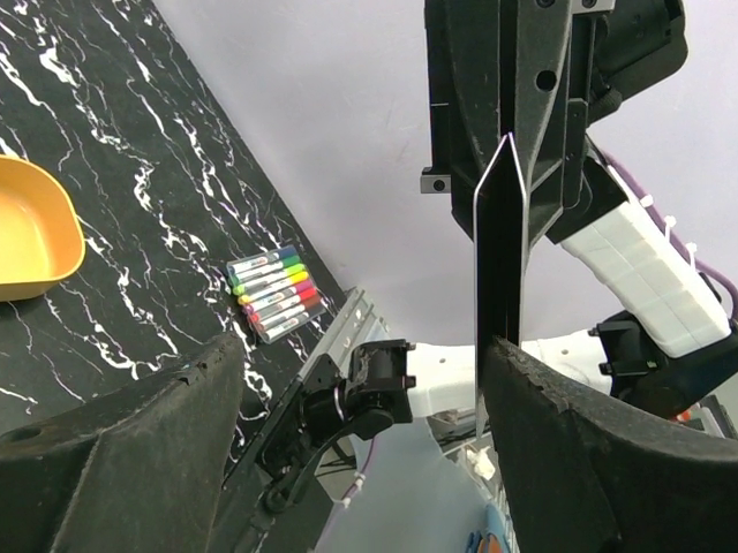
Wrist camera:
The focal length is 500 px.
Estimate the camera's range to pixel (x=450, y=469). Measure in m. Round it. Just the number.
0.84

Pixel (x=309, y=153) is how far from the camera? Measure in m. Round it. Just the number.
0.75

Is pixel (x=88, y=384) in excess of 0.5 metres from the lens? True or false?
False

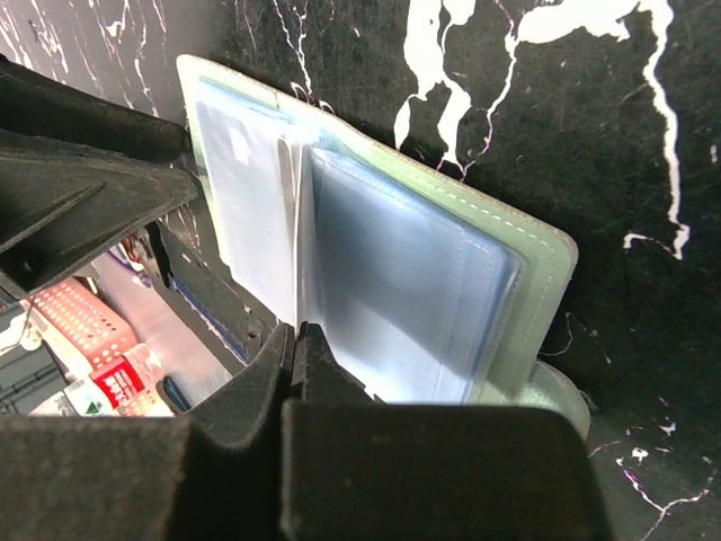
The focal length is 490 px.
Estimate the camera's range to pixel (x=358, y=214). Measure in m. Round it. Just the number.
0.14

Pixel (x=328, y=380) is how far from the camera? Measure in m. Round it. Just the number.
0.10

Is pixel (x=671, y=499) in excess of 0.06 metres from the lens? True or false?
True

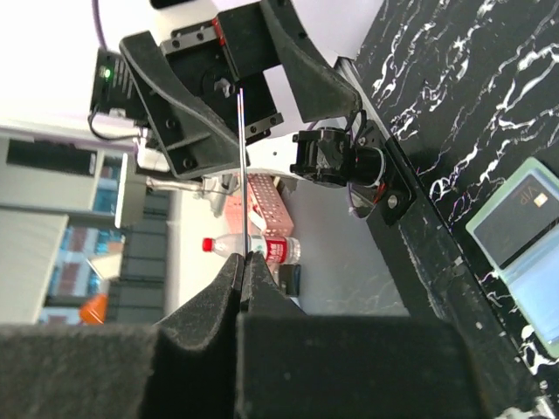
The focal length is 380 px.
Estimate the camera's range to pixel (x=7, y=230). Measure in m. Round it. Just the number.
2.85

Pixel (x=109, y=209) is how far from the camera? Measure in m. Round it. Just the number.
3.23

Is pixel (x=39, y=65) in excess of 2 metres from the lens? True or false?
False

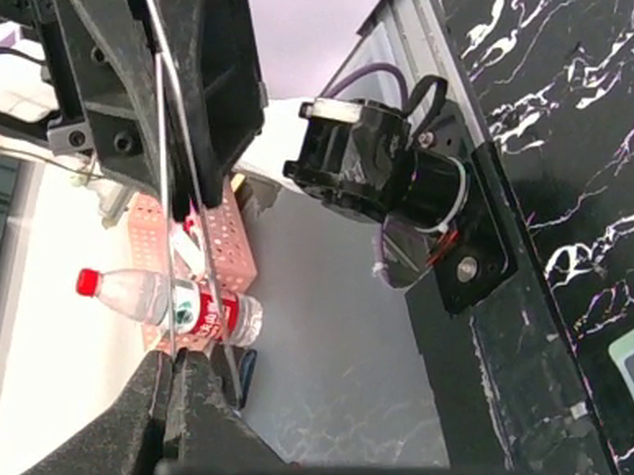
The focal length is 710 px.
Estimate the camera's range to pixel (x=543, y=94). Measure in m. Round it. Just the number.
0.57

Pixel (x=13, y=266) is how far from the camera? Measure in m. Round it. Just the number.
2.55

Is pixel (x=531, y=120) in excess of 0.3 metres from the lens? True or false?
True

